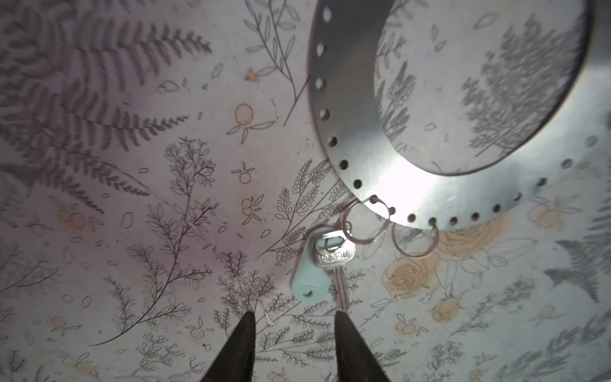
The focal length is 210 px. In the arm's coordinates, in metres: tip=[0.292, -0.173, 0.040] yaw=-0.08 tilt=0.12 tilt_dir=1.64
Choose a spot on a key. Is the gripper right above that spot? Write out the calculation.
Key: pixel (332, 255)
Going straight down, the gripper lands at: (295, 272)
Error right in the picture ≈ 0.020 m
Error up in the picture ≈ 0.012 m
Picture right, in the arm's axes = (cos(yaw), sin(yaw)) = (cos(-0.08), sin(-0.08)) = (0.997, -0.080)
Picture up, in the arm's axes = (-sin(yaw), cos(yaw)) = (0.080, 0.997)
Move = error right × picture right + error up × picture up = 0.020 × (0.997, -0.080) + 0.012 × (0.080, 0.997) = (0.021, 0.010) m
Target = tip + move = (0.292, -0.173) + (0.021, 0.010) = (0.313, -0.163) m
Length of the move = √(0.021² + 0.010²) = 0.023 m
Lined up (within 0.02 m)? 0.023 ≥ 0.02, so no
